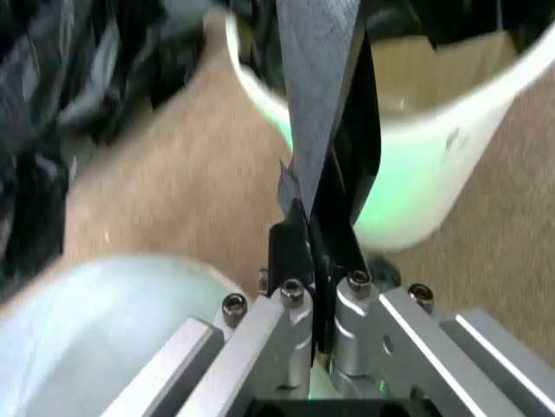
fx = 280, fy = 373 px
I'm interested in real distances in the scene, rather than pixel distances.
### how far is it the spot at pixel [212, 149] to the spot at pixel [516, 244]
49.4 cm

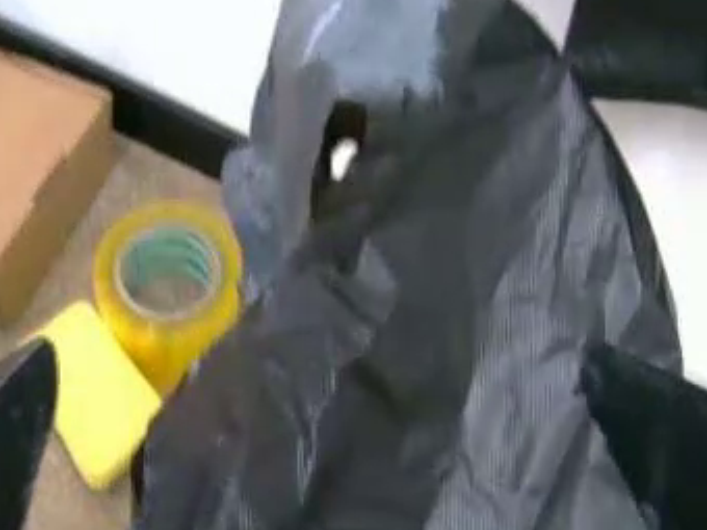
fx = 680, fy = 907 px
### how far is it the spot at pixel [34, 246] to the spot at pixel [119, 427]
15.7 cm

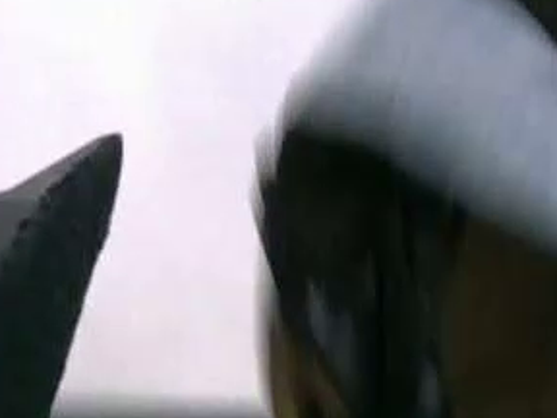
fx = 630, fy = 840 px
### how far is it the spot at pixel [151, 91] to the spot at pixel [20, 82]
8.9 cm

